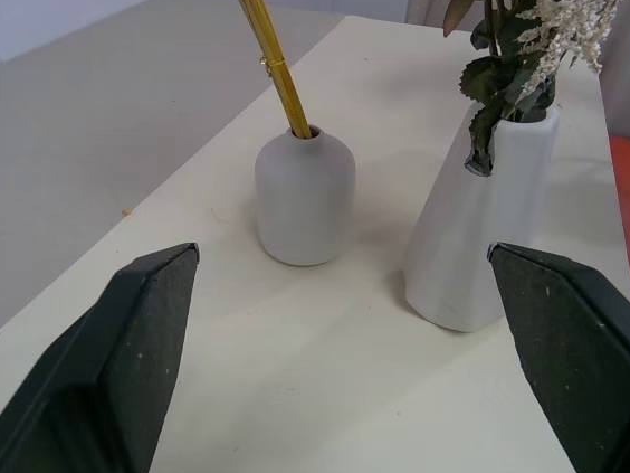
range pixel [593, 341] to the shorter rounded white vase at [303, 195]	19.4 centimetres
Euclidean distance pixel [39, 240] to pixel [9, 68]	39.7 centimetres
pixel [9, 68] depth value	56.6 centimetres
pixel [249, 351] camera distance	25.4 centimetres
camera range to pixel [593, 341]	6.9 centimetres
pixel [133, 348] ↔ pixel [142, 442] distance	1.6 centimetres
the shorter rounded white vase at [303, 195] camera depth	25.2 centimetres
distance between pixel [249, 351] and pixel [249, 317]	2.5 centimetres
